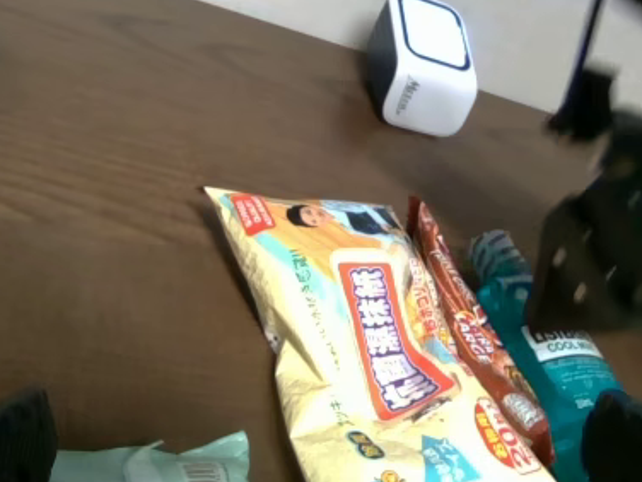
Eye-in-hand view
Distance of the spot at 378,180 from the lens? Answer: about 44.5 centimetres
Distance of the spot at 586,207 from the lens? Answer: about 26.9 centimetres
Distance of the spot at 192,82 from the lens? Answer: about 44.3 centimetres
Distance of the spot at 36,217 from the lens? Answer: about 29.3 centimetres
